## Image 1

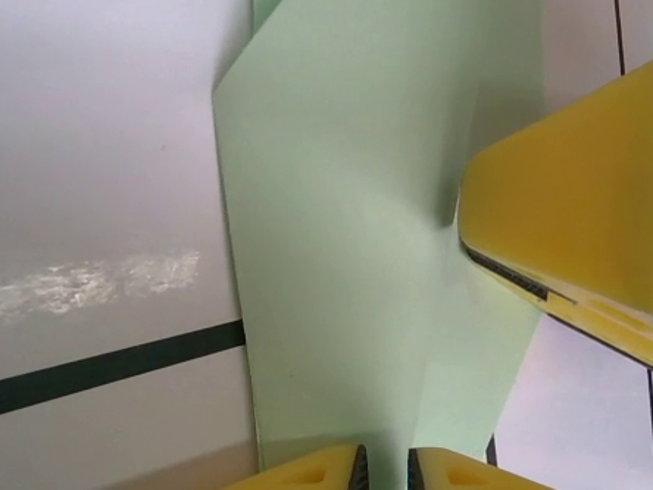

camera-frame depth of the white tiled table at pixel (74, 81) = 78 mm
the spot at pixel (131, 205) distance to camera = 82 mm
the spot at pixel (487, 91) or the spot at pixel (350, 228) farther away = the spot at pixel (487, 91)
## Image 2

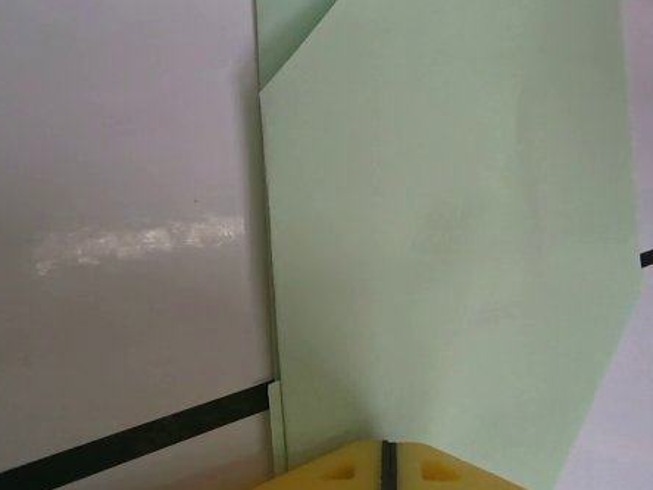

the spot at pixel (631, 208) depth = 142 mm
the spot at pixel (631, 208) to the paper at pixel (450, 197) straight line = 66 mm
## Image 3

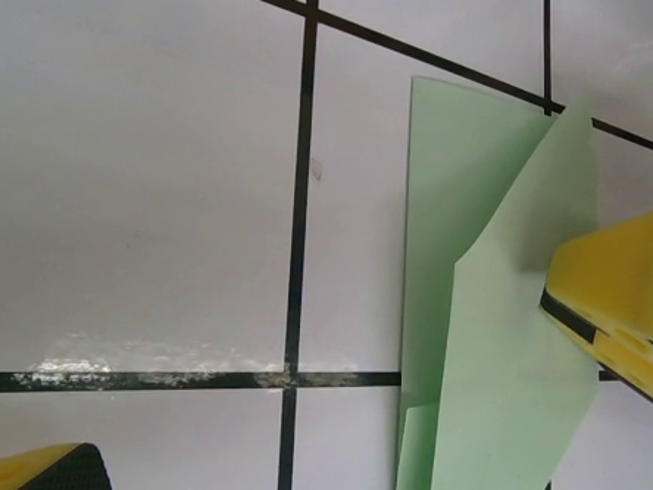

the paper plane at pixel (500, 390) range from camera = 184 mm
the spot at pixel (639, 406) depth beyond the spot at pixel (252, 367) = 78 mm
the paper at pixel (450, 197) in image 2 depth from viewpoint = 104 mm
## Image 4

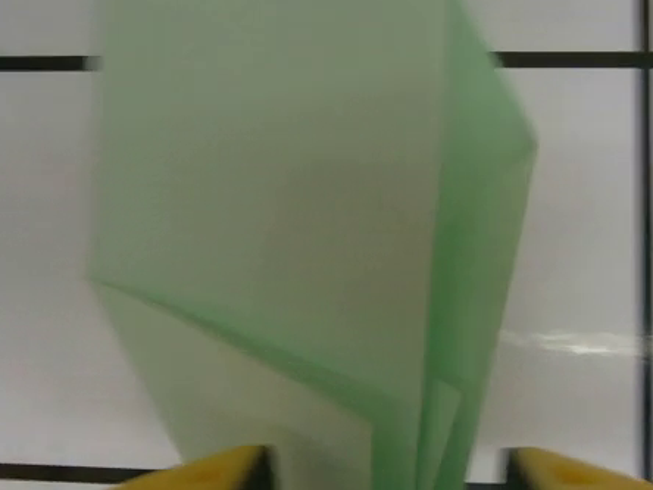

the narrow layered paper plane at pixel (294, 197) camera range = 138 mm
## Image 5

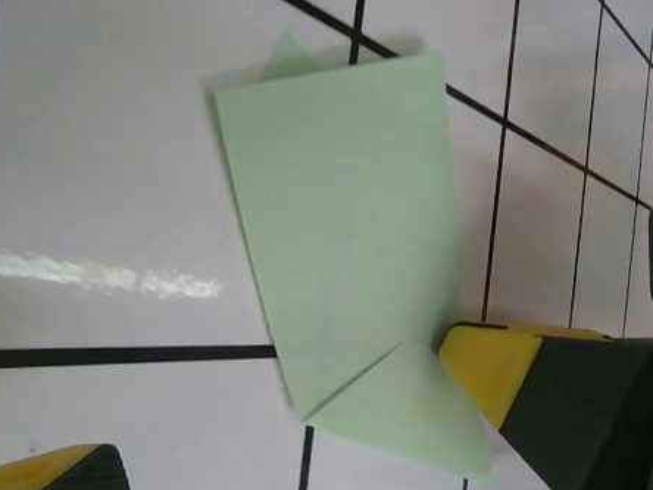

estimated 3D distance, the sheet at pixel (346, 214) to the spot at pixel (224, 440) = 77 mm
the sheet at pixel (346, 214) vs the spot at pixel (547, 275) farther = the spot at pixel (547, 275)
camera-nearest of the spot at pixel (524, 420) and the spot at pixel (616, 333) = the spot at pixel (524, 420)
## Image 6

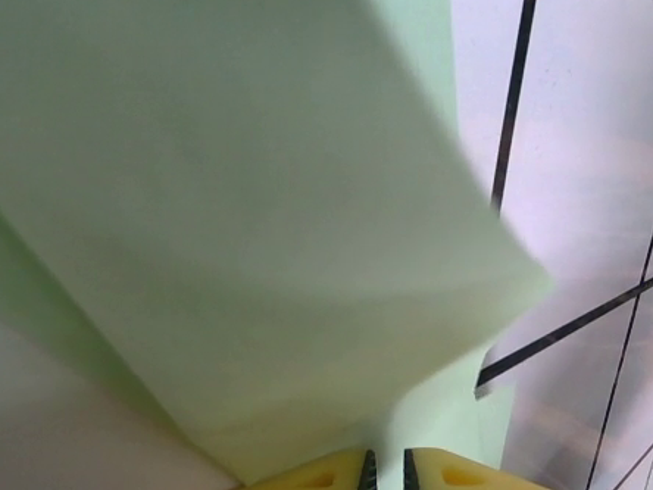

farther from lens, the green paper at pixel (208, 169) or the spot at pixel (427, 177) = the spot at pixel (427, 177)
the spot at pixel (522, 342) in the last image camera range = 127 mm
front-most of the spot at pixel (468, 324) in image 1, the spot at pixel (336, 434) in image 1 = the spot at pixel (336, 434) in image 1
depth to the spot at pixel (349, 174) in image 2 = 92 mm
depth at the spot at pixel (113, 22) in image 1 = 81 mm
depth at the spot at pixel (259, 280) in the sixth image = 72 mm
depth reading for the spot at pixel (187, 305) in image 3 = 138 mm
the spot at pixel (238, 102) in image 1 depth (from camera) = 92 mm
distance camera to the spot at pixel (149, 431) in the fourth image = 141 mm
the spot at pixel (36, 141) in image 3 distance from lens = 126 mm
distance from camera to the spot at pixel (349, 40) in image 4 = 139 mm
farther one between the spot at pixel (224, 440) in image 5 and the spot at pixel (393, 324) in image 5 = the spot at pixel (393, 324) in image 5
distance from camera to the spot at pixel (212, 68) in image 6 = 58 mm
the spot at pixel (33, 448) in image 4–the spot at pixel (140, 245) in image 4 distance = 56 mm
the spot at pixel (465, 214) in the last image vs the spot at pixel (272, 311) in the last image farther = the spot at pixel (465, 214) in the last image
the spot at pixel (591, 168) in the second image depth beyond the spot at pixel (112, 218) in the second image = 58 mm
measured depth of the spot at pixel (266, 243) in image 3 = 150 mm
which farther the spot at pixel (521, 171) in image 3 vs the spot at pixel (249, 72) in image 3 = the spot at pixel (521, 171) in image 3
